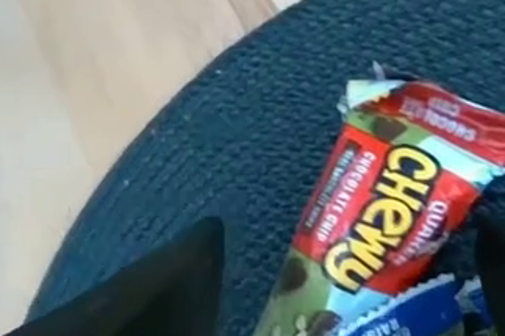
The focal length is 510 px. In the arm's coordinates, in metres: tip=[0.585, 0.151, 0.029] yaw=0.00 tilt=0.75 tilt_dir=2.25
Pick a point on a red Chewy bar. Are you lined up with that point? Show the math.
Red Chewy bar: pixel (396, 203)
Spot straight below the gripper: (353, 233)
Error right in the image ≈ 0.009 m
Error up in the image ≈ 0.006 m
Image right, in the arm's axes = (cos(yaw), sin(yaw)) = (cos(0.00), sin(0.00)) = (1.000, 0.000)
Image up, in the arm's axes = (-sin(yaw), cos(yaw)) = (0.000, 1.000)
Move = error right · image right + error up · image up = 0.009 · (1.000, 0.000) + 0.006 · (0.000, 1.000) = (0.009, 0.006) m
New position = tip + move = (0.585, 0.151) + (0.009, 0.006) = (0.594, 0.157) m
Distance to move = √(0.009² + 0.006²) = 0.011 m
Lined up (within 0.02 m)? 0.011 < 0.02, so yes
